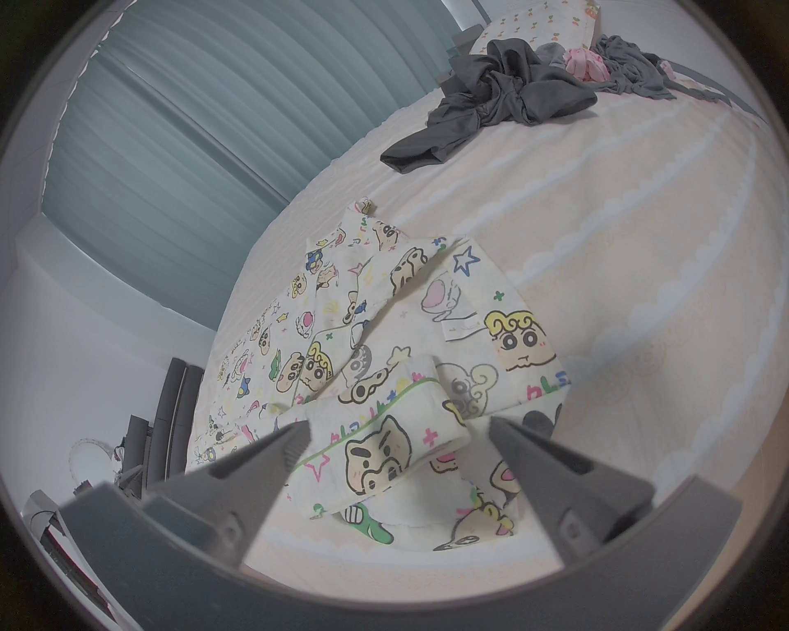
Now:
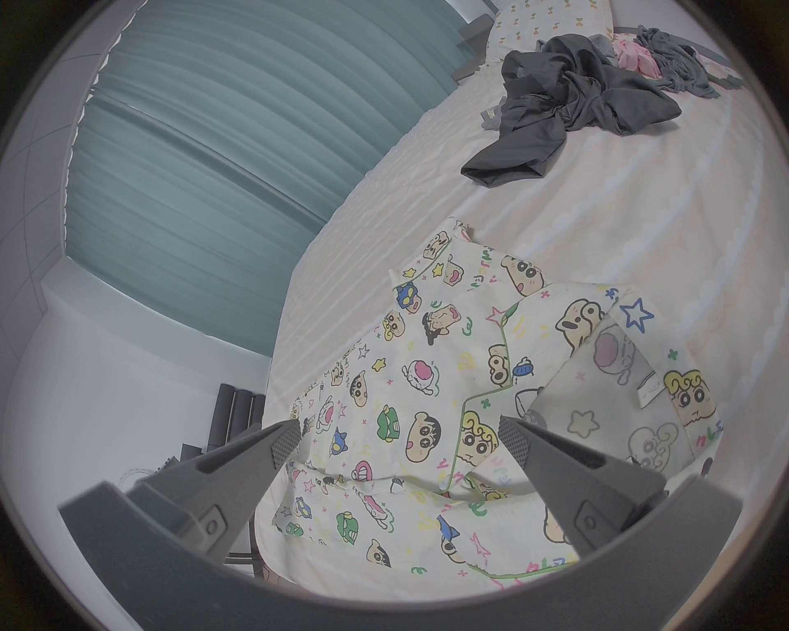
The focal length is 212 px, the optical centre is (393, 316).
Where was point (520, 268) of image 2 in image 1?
[385, 230]
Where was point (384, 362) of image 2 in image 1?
[286, 315]
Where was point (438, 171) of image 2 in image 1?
[378, 161]
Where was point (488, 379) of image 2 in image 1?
[341, 320]
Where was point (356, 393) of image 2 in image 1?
[263, 343]
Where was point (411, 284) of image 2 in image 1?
[319, 251]
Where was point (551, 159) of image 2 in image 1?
[457, 148]
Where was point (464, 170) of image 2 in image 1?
[383, 158]
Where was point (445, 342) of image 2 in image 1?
[322, 293]
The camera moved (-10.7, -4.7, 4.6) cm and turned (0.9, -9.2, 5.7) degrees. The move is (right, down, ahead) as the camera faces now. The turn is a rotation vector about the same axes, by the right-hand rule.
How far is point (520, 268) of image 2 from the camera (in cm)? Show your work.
Match in image 1: (385, 230)
Lens distortion: too large to triangulate
Depth by eye ≈ 18.8 cm
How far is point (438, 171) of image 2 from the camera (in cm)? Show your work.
Match in image 1: (378, 161)
Lens distortion: too large to triangulate
Depth by eye ≈ 42.8 cm
